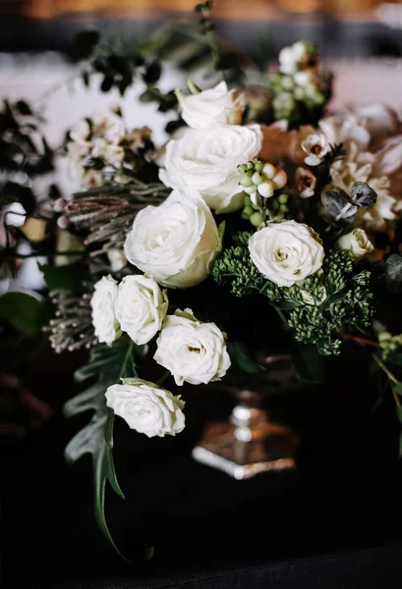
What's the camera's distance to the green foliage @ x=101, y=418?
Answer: 849 mm
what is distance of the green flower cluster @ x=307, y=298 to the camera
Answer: 760 mm
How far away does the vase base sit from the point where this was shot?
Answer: 955 mm
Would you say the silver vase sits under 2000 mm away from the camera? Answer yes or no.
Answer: yes
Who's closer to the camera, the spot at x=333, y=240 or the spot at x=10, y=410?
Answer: the spot at x=333, y=240
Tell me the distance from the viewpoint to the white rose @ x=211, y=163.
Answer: 794 mm
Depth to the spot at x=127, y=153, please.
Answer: 874 mm
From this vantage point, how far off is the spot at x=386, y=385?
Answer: 820 mm
